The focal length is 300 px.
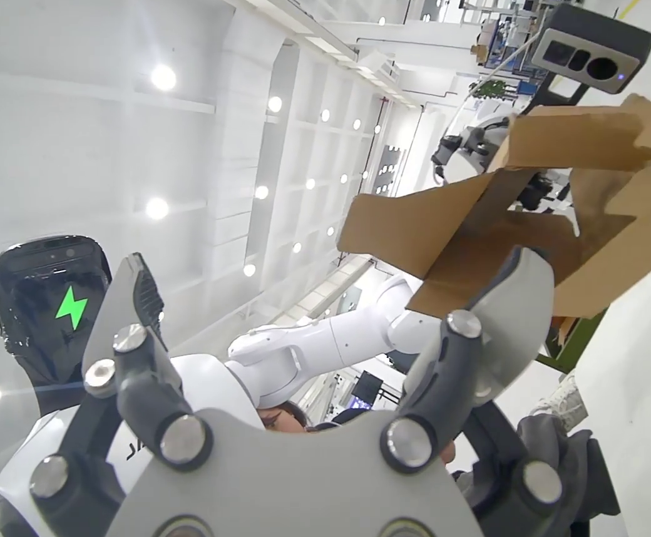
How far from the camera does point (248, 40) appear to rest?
3.163 meters

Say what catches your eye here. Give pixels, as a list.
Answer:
- carton (546, 198)

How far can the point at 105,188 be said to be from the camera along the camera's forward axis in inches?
116.45

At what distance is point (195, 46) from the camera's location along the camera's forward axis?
2946 millimetres

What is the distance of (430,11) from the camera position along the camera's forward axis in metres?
3.892

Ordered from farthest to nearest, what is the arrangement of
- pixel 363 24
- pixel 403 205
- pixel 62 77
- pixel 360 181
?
pixel 360 181 → pixel 363 24 → pixel 62 77 → pixel 403 205

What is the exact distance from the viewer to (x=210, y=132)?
3508 millimetres

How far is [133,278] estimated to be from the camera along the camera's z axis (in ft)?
0.316

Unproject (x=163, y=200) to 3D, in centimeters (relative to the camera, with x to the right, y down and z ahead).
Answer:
(-196.0, -82.5, 344.4)

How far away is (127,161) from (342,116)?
3336 millimetres

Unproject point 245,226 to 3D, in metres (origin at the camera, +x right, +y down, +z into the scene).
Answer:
(-1.171, -0.630, 4.303)

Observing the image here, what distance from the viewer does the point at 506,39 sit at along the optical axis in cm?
275.4

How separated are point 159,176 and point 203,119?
34.56 inches

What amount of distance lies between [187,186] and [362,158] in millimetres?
3333

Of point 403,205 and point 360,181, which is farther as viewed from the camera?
point 360,181

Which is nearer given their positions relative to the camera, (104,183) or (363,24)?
(104,183)

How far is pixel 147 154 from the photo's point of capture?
310.5cm

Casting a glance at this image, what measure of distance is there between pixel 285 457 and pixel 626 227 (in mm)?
189
